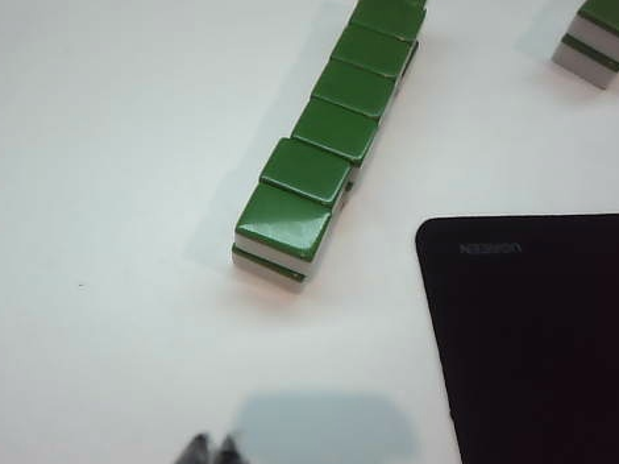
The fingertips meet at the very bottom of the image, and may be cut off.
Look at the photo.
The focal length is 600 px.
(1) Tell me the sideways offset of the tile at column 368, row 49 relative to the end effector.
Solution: 2.6 inches to the right
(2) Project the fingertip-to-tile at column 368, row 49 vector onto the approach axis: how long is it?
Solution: approximately 12.3 inches
